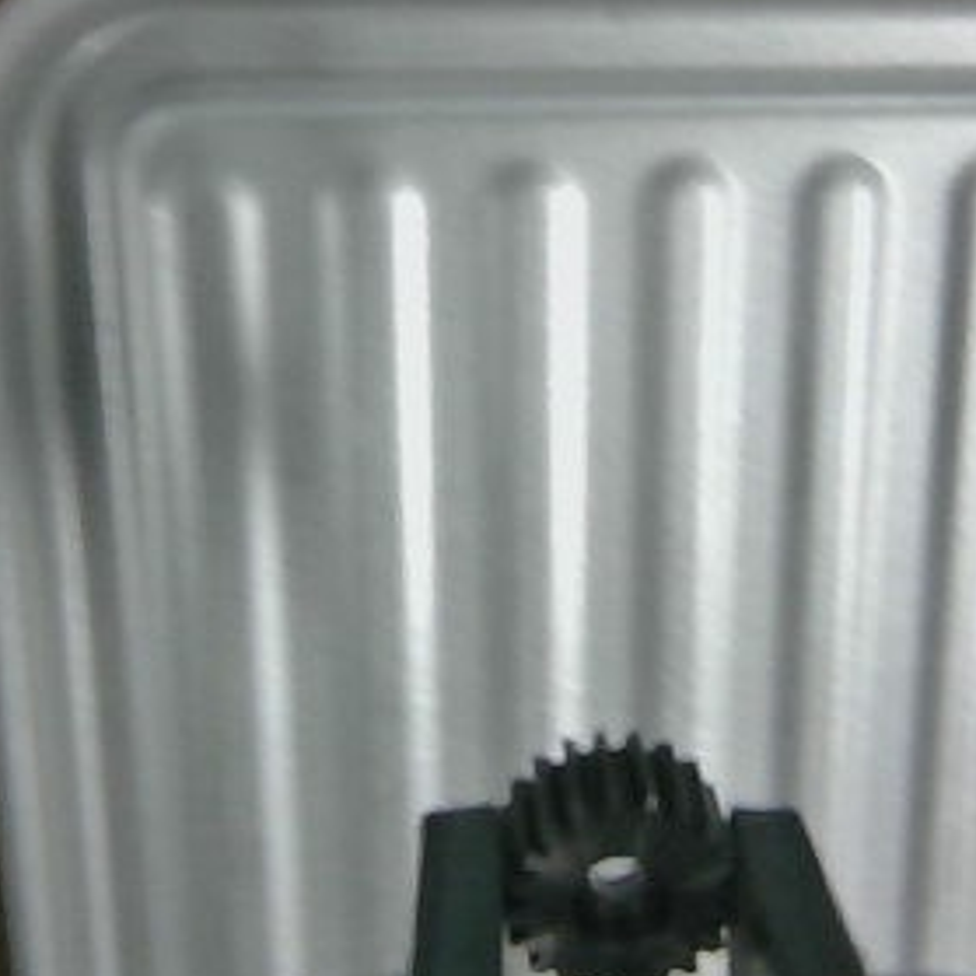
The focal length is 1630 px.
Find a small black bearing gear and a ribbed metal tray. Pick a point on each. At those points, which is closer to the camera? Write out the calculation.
Small black bearing gear: pixel (613, 834), depth ~ 14.7 cm
Ribbed metal tray: pixel (942, 386), depth ~ 21.5 cm
Depths: 14.7 < 21.5
Closer: small black bearing gear
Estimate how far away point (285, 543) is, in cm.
21.2
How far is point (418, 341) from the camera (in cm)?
20.6
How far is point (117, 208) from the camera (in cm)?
19.8
